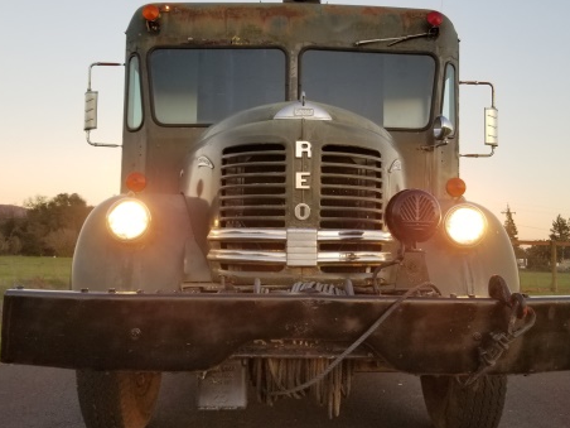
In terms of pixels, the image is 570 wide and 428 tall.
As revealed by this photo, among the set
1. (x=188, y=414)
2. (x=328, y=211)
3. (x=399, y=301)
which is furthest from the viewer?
(x=188, y=414)

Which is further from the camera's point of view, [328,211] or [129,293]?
[328,211]

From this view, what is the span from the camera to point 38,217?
73.9m

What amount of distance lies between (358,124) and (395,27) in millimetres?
1661

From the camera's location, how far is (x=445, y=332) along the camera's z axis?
299 cm

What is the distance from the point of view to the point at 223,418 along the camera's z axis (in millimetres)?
4904

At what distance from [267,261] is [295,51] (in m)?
2.37

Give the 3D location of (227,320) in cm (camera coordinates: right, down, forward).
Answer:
(-25, 47, 295)

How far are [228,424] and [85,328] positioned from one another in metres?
2.05

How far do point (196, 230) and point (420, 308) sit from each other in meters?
1.52

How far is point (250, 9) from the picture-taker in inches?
217

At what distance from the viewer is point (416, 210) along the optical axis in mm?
3454

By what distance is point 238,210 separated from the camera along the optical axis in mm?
3863

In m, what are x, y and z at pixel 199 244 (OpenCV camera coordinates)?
(-0.50, 0.18, 3.91)

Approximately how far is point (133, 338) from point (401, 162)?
7.14ft

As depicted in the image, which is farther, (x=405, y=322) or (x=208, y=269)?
(x=208, y=269)

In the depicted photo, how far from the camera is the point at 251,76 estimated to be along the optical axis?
5.37 m

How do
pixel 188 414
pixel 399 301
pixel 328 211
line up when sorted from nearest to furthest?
pixel 399 301, pixel 328 211, pixel 188 414

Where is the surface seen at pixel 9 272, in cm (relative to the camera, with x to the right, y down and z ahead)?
(-1693, 355, 4111)

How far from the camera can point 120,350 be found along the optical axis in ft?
9.75

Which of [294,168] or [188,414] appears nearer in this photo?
[294,168]

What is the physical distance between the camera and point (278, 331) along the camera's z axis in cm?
294

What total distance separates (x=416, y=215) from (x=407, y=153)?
2032 mm
